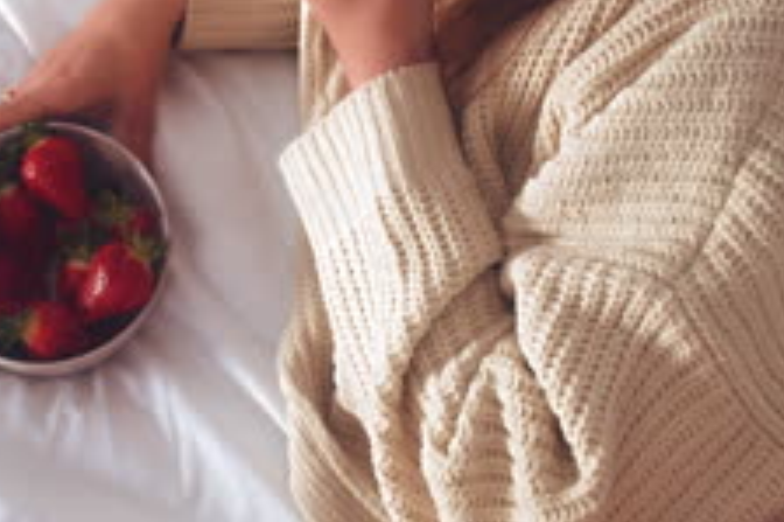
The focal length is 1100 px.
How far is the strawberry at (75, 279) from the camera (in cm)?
84.6
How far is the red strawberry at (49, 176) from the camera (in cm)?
85.0
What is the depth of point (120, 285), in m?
0.829
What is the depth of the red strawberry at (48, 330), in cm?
82.4
